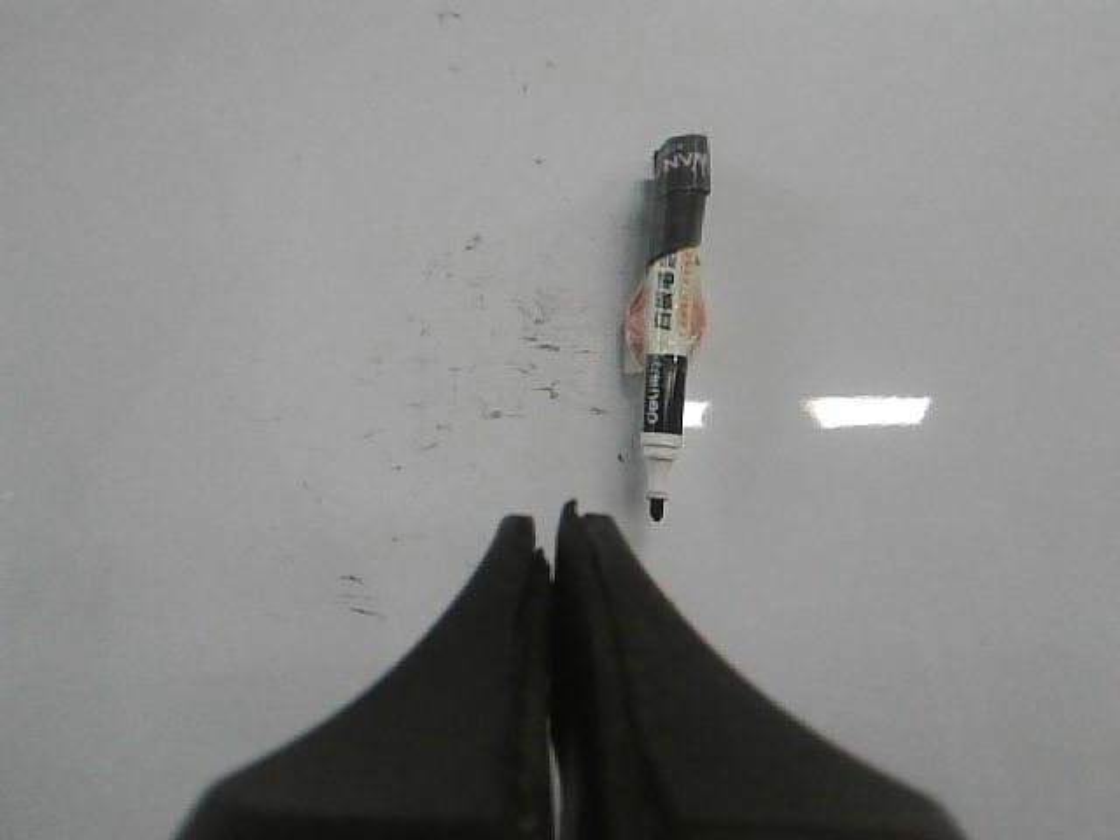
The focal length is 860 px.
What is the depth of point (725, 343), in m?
0.337
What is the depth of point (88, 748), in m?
0.319
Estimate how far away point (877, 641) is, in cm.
32.8
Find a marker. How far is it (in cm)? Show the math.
Position in the image: (671, 301)
Opposite edges: (660, 519), (675, 137)
Apparent span = sqrt((675 - 660)**2 + (519 - 137)**2) = 382 px
Real span ~ 13.9 cm
Depth = focal length * real span / apparent span = 860 * 13.9 / 382 = 31.3 cm
